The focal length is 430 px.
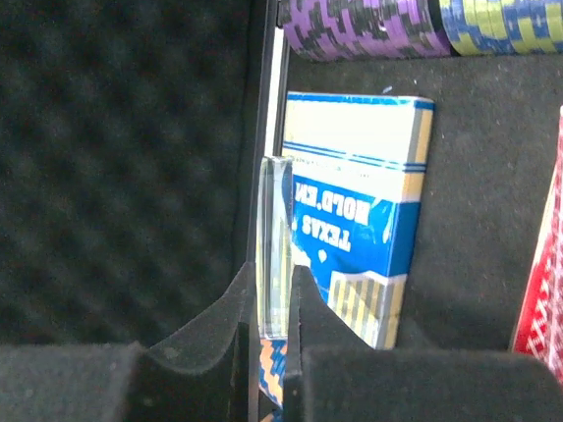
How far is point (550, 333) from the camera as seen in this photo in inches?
3.87

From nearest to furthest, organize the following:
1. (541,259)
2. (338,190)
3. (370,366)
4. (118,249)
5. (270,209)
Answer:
1. (370,366)
2. (541,259)
3. (270,209)
4. (338,190)
5. (118,249)

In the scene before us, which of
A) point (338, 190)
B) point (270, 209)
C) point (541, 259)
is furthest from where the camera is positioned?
point (338, 190)

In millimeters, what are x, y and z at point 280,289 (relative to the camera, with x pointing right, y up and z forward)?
(0, -23, 124)

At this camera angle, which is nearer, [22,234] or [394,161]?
[394,161]

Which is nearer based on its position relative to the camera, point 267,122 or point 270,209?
point 270,209

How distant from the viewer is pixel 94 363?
0.033m

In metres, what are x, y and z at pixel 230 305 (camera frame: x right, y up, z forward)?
(-0.012, -0.023, 0.103)

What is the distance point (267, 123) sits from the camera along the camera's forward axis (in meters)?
0.196

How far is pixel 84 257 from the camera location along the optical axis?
0.196 m

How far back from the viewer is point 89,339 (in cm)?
20.6

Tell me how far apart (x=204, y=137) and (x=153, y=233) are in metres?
0.052

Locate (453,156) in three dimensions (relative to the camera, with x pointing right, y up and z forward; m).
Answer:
(0.052, 0.016, 0.127)

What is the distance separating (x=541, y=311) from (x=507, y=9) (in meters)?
0.073

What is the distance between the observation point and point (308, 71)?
7.00 inches

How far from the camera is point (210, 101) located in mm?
201

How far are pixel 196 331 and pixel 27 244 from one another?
0.441ft

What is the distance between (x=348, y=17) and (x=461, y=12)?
0.040m

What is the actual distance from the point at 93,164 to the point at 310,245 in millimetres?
102

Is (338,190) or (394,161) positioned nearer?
(394,161)

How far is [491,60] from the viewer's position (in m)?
0.116

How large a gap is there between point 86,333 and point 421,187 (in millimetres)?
167

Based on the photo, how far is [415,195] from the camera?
0.447ft
